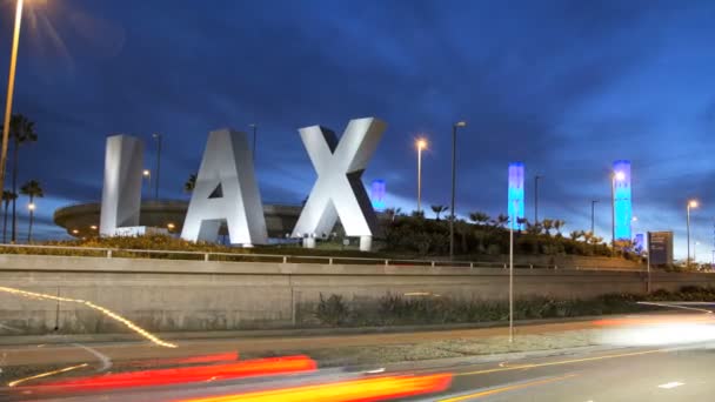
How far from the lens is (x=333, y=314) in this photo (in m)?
26.2

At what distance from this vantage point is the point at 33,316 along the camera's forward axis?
64.1ft

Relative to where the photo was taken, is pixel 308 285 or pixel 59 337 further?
pixel 308 285

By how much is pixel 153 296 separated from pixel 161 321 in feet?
2.90

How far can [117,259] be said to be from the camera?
21578 mm

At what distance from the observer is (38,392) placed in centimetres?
1072

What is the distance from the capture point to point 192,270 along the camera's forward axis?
2320cm

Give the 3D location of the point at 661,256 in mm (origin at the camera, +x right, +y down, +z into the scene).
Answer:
(23731, 4361, 50781)

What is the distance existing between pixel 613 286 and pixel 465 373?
1437 inches

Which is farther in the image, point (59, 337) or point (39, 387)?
point (59, 337)

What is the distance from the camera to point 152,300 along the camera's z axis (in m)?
22.0

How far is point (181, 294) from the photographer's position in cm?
2272

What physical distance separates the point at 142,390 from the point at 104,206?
36225 mm

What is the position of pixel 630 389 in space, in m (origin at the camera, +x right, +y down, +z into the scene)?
(4.96, 3.42, 11.80)

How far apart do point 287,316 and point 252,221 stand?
48.4 feet

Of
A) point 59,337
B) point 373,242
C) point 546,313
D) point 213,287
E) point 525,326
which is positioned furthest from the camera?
point 373,242

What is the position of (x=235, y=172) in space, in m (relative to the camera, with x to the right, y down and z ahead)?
(-7.39, -1.75, 39.50)

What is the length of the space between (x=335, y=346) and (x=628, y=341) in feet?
33.0

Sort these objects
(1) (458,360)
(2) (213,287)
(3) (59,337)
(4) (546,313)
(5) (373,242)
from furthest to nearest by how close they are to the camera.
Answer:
(5) (373,242)
(4) (546,313)
(2) (213,287)
(3) (59,337)
(1) (458,360)

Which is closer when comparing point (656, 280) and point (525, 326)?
point (525, 326)

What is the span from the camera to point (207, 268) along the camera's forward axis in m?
23.6

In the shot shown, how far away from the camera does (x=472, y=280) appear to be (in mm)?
34281

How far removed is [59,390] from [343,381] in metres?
4.97
